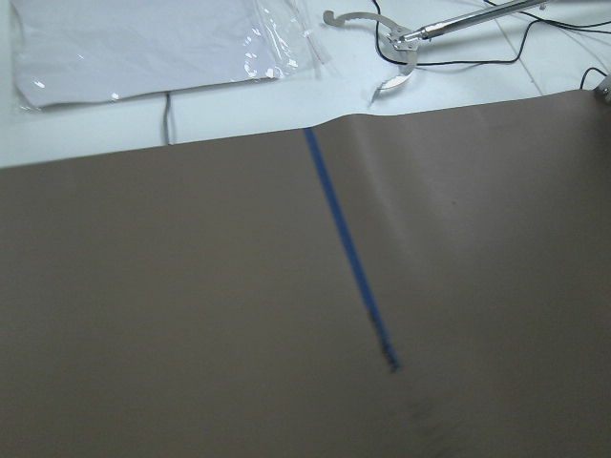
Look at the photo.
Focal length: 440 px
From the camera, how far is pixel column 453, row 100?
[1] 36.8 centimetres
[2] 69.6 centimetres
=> [2] 69.6 centimetres
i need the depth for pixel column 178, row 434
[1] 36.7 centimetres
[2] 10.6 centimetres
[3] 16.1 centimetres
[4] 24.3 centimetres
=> [1] 36.7 centimetres
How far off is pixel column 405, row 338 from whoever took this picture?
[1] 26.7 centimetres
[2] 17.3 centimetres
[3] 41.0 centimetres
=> [3] 41.0 centimetres
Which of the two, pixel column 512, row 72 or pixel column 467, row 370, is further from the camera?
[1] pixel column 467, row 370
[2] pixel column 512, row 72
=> [2] pixel column 512, row 72
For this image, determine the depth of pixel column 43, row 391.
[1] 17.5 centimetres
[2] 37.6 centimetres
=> [2] 37.6 centimetres
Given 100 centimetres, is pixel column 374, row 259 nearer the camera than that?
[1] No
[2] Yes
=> [2] Yes
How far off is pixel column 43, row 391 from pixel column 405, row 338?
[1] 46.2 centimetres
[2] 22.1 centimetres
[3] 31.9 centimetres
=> [3] 31.9 centimetres
